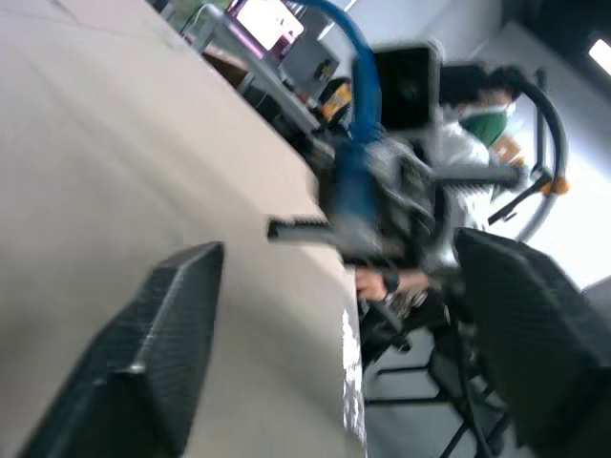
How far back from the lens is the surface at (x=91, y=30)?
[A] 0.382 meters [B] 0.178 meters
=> A
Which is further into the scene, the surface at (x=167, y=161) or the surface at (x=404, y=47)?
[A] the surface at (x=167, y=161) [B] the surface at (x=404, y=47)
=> A
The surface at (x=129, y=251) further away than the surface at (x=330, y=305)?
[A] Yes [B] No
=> B
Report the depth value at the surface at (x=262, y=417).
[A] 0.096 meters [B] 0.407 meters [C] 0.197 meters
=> C
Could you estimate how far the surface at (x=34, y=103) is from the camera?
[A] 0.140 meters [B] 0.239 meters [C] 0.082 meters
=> B
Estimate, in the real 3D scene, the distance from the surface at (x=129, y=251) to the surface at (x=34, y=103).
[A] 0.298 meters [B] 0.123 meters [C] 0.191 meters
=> B
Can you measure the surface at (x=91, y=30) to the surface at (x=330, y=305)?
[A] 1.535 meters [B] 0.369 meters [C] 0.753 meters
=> B
